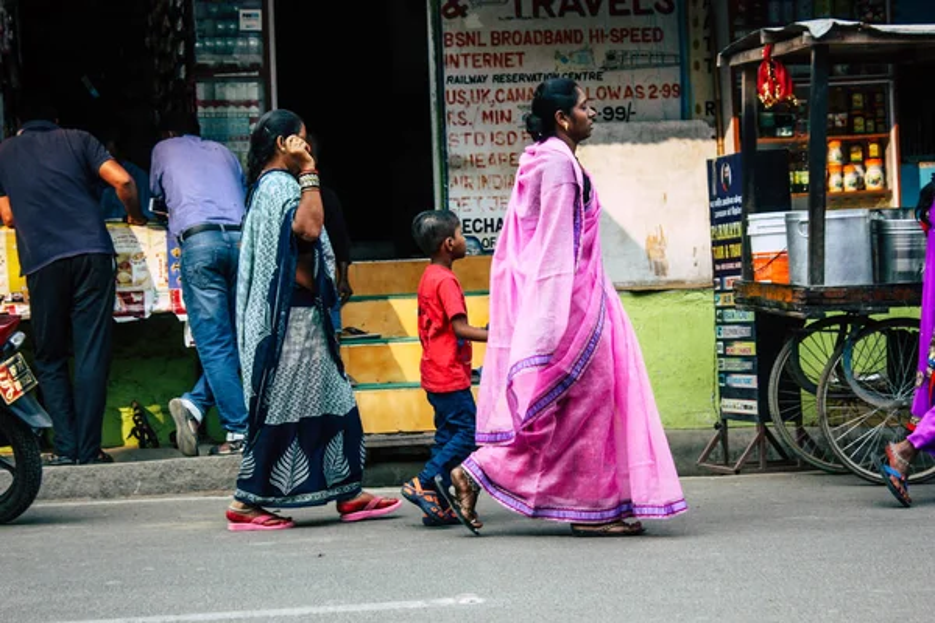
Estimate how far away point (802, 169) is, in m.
10.789
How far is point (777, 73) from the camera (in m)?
8.820
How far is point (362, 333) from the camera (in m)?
9.875
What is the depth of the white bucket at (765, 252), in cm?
873.4
